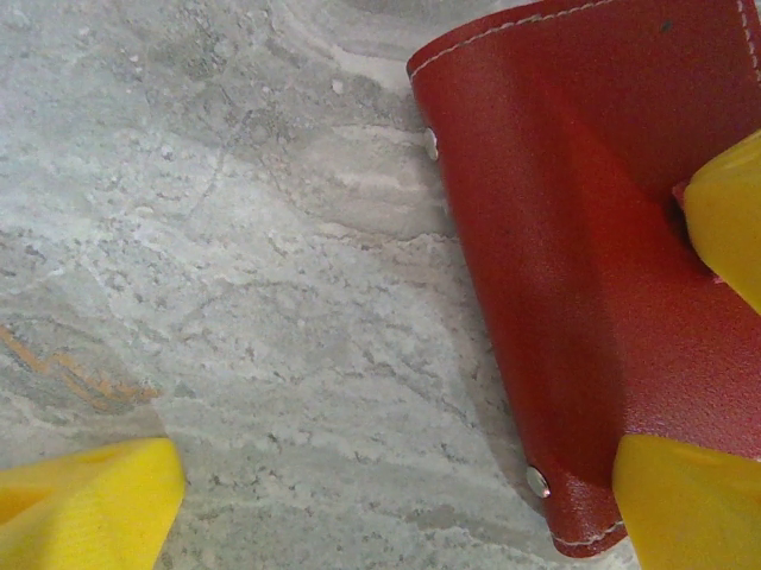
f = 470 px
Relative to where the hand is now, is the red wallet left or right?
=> right
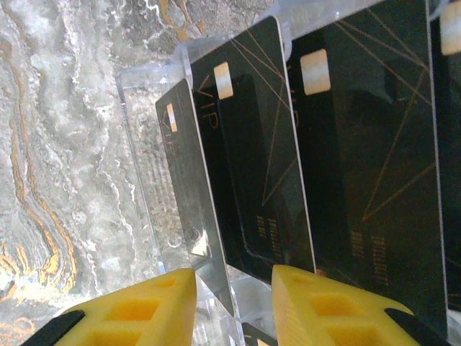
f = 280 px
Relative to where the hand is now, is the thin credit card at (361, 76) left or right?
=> right
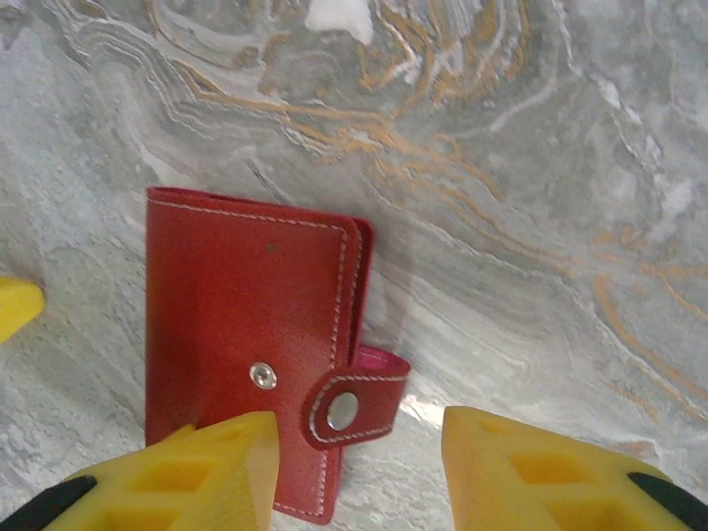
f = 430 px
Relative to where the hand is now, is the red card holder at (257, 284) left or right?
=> left
